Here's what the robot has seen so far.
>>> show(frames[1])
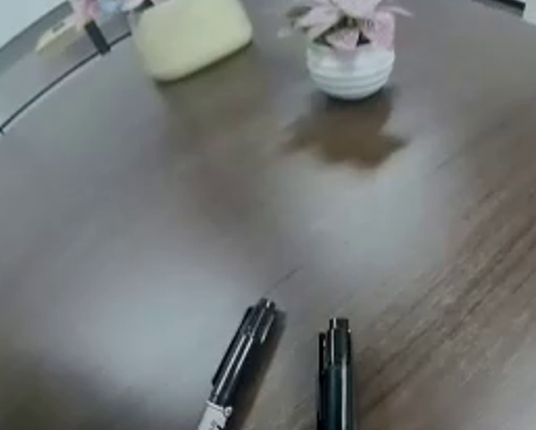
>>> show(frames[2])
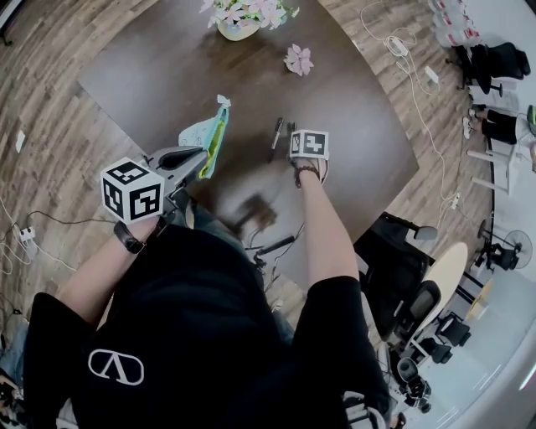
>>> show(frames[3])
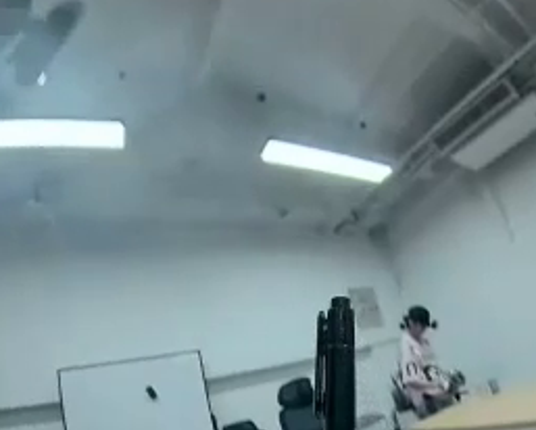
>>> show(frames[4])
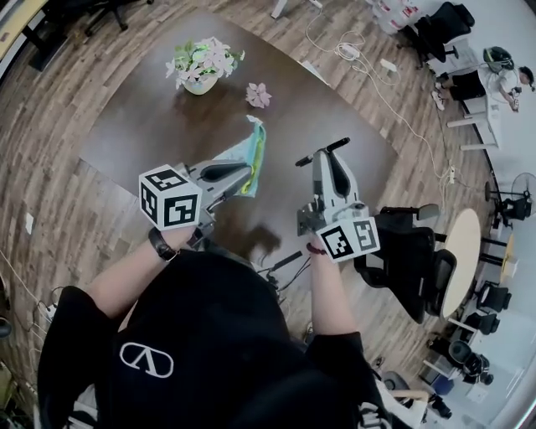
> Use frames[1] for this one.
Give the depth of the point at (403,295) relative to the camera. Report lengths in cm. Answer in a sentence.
The point at (403,295) sits about 12.9 centimeters away.
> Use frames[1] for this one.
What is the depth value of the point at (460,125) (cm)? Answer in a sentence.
The depth is 19.0 centimeters.
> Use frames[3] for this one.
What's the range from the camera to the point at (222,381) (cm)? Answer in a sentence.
It's about 279.0 centimeters away.
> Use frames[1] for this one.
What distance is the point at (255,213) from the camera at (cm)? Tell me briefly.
18.8 centimeters or so.
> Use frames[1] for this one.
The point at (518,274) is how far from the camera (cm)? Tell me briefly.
Around 11.7 centimeters.
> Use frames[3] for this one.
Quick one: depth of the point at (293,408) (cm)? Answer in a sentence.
The camera is 197.3 centimeters from the point at (293,408).
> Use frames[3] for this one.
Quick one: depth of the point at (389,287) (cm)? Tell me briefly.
About 398.4 centimeters.
